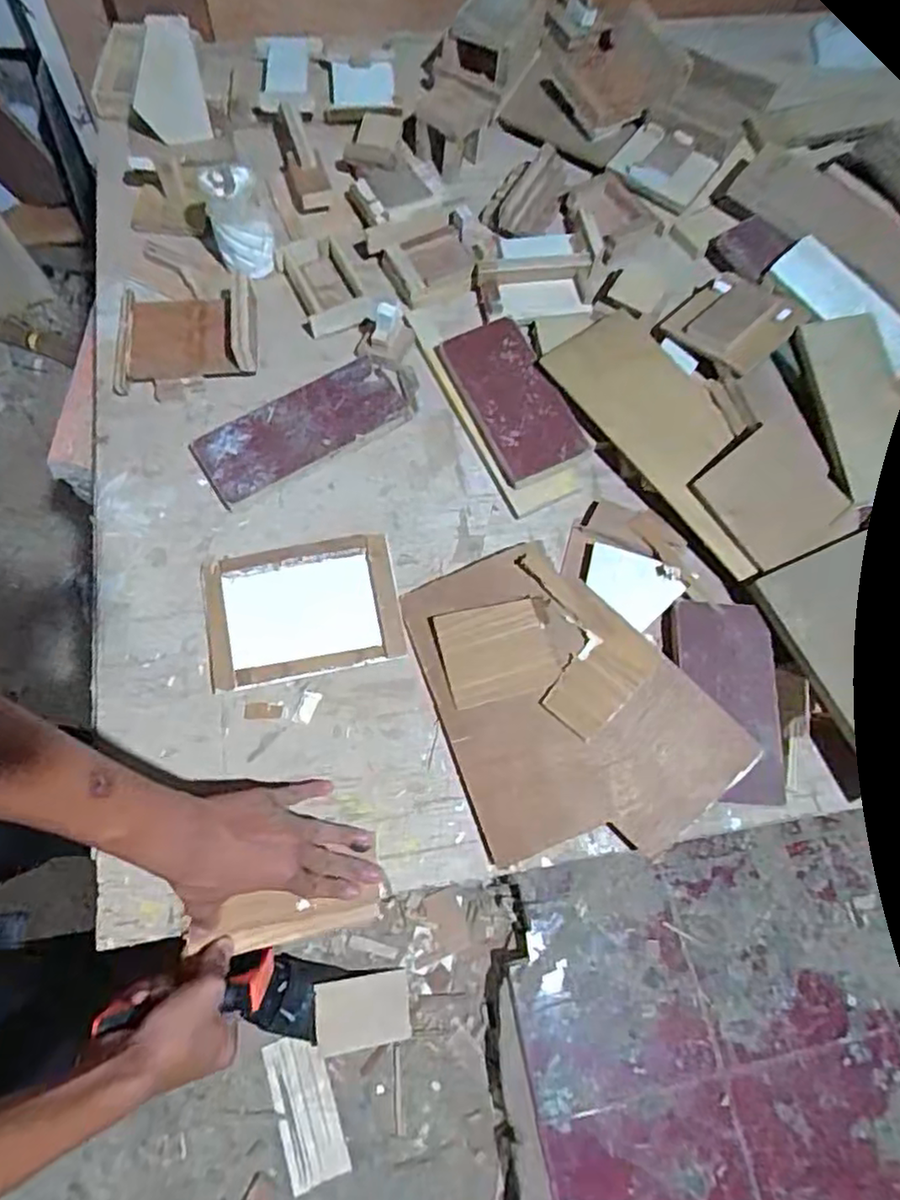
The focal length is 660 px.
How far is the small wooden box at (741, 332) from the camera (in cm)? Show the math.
Edge pixels: (657, 331), (807, 316)
Physical span ≈ 17.4 cm
Span in the image = √((807 − 657)² + (331 − 316)²) = 151 px
Depth = focal length × physical span ÷ span in the image = 660 × 17.4 ÷ 151 = 76.1 cm
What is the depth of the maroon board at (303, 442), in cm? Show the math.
Edge pixels: (207, 481), (412, 376)
Physical span ≈ 24.9 cm
Span in the image = √((412 − 207)² + (481 − 376)²) = 230 px
Depth = focal length × physical span ÷ span in the image = 660 × 24.9 ÷ 230 = 71.5 cm
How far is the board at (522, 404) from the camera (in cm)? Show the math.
Edge pixels: (475, 328), (554, 470)
Physical span ≈ 17.6 cm
Span in the image = √((554 − 475)² + (470 − 328)²) = 162 px
Depth = focal length × physical span ÷ span in the image = 660 × 17.6 ÷ 162 = 71.7 cm
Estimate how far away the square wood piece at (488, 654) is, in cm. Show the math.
Edge pixels: (442, 666), (551, 646)
Physical span ≈ 10.4 cm
Span in the image = √((551 − 442)² + (666 − 646)²) = 111 px
Depth = focal length × physical span ÷ span in the image = 660 × 10.4 ÷ 111 = 61.8 cm
